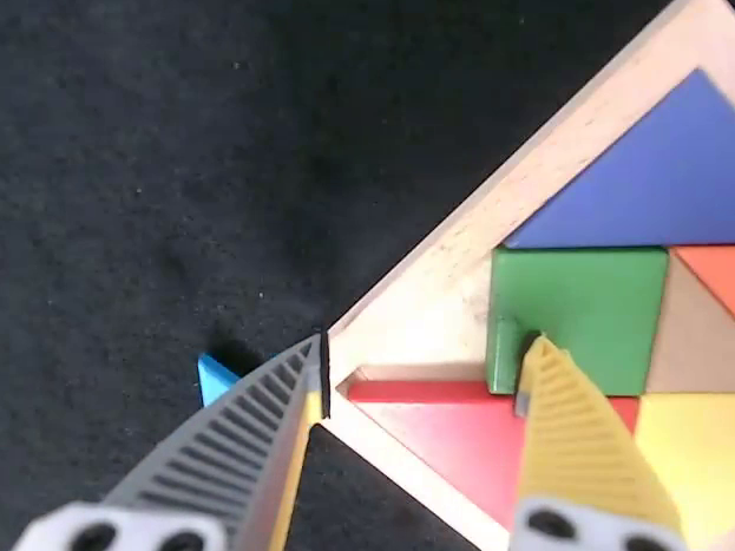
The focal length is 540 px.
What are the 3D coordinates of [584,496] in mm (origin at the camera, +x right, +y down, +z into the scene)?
(33, 33, 82)

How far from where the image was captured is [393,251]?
11.9 centimetres

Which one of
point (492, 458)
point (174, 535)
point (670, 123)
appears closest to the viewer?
point (174, 535)

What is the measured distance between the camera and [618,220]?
0.110 metres

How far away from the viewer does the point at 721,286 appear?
113mm

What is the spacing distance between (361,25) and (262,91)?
2.3cm

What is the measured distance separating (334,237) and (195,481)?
0.188 ft

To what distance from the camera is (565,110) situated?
105 millimetres

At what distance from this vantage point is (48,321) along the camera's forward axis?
0.129m

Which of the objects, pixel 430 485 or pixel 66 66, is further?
pixel 430 485

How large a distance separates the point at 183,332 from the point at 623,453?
9.6 cm

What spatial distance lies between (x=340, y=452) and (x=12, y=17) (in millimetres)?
122

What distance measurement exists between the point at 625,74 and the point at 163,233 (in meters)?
0.099

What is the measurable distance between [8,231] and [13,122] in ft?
0.083

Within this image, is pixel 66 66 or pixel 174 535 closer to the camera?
pixel 174 535

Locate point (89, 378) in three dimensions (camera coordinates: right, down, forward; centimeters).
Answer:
(-7.0, 2.6, 13.5)

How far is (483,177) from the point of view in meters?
0.112

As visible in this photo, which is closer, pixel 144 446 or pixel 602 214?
pixel 602 214

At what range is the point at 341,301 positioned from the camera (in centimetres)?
12.5

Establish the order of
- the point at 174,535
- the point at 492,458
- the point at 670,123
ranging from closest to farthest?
1. the point at 174,535
2. the point at 670,123
3. the point at 492,458

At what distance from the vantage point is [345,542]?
15.2 cm

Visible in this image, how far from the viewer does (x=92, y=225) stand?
12.0 cm

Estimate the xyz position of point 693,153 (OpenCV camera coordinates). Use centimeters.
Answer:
(6.2, -2.3, 10.4)
